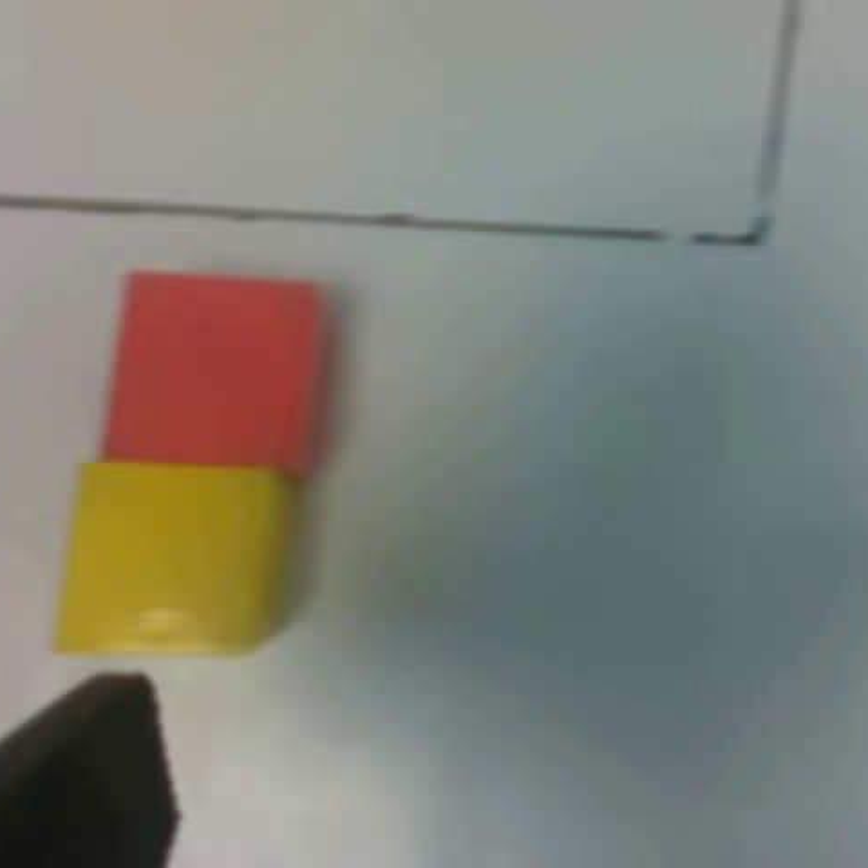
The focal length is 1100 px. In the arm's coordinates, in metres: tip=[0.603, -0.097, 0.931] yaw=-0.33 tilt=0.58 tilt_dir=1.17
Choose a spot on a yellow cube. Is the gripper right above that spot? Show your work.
Yellow cube: pixel (179, 547)
Going straight down, the gripper lands at: (522, 669)
Offset right in the image ~ -0.074 m
Offset up in the image ~ 0.027 m
Image right, in the arm's axes = (cos(yaw), sin(yaw)) = (cos(-0.33), sin(-0.33)) = (0.946, -0.324)
Image up, in the arm's axes = (-sin(yaw), cos(yaw)) = (0.324, 0.946)
Move = offset right * image right + offset up * image up = -0.074 * (0.946, -0.324) + 0.027 * (0.324, 0.946) = (-0.061, 0.050) m
Goal = tip + move = (0.603, -0.097) + (-0.061, 0.050) = (0.542, -0.047) m
Length of the move = sqrt((-0.061)**2 + 0.050**2) = 0.079 m
Lined up (within 0.02 m)? 0.079 >= 0.02, so no
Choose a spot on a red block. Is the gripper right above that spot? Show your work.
Red block: pixel (219, 353)
Going straight down, the gripper lands at: (522, 669)
Offset right in the image ~ -0.070 m
Offset up in the image ~ 0.071 m
Image right, in the arm's axes = (cos(yaw), sin(yaw)) = (cos(-0.33), sin(-0.33)) = (0.946, -0.324)
Image up, in the arm's axes = (-sin(yaw), cos(yaw)) = (0.324, 0.946)
Move = offset right * image right + offset up * image up = -0.070 * (0.946, -0.324) + 0.071 * (0.324, 0.946) = (-0.043, 0.090) m
Goal = tip + move = (0.603, -0.097) + (-0.043, 0.090) = (0.560, -0.007) m
Length of the move = sqrt((-0.043)**2 + 0.090**2) = 0.100 m
Lined up (within 0.02 m)? 0.100 >= 0.02, so no
